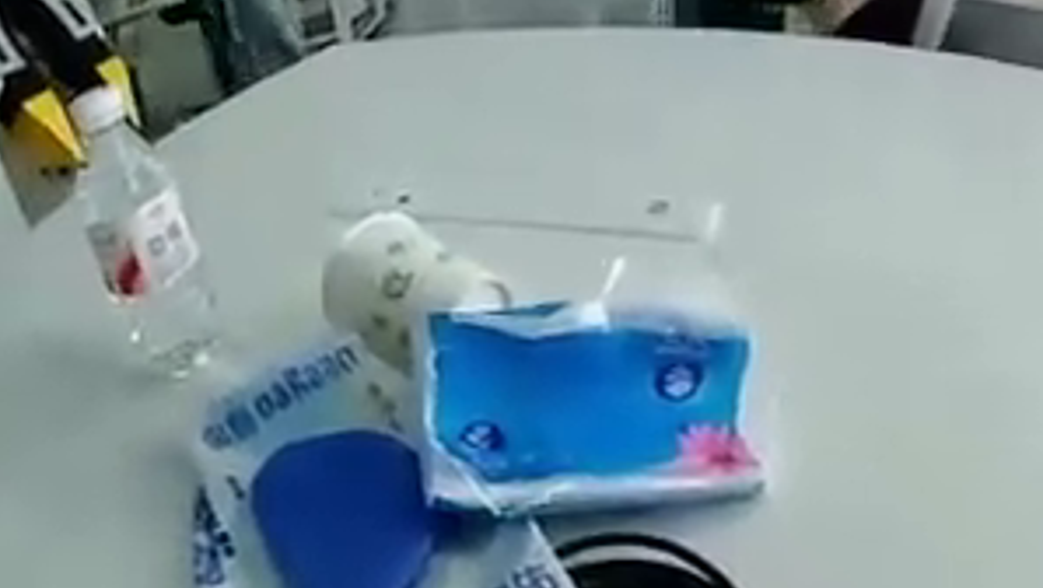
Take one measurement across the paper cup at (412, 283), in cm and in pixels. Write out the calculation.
Actual size: about 7.1 cm
Edge pixels: (365, 351), (442, 243)
Apparent size = sqrt((442 - 365)^2 + (351 - 243)^2) = 133 px
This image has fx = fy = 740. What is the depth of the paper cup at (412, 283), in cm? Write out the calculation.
Depth = focal length * actual size / apparent size = 740 * 7.1 / 133 = 39.5 cm
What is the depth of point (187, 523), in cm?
34.4
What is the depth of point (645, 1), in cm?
118.9
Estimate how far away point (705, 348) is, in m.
0.316
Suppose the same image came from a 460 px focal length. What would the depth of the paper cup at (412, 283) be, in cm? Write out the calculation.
Depth = focal length * actual size / apparent size = 460 * 7.1 / 133 = 24.6 cm
